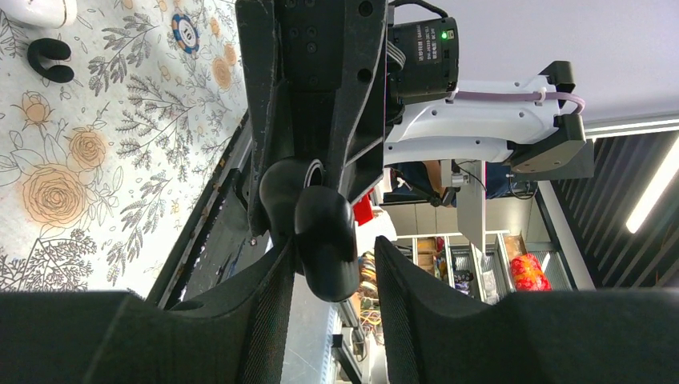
Do you have the poker chip in sight? Yes or no?
yes

Is the spot at <284, 237> farther from the camera than the spot at <38, 96>? Yes or no?
no

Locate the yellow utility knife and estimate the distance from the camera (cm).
I'd need a view that shows the yellow utility knife, and this one doesn't.

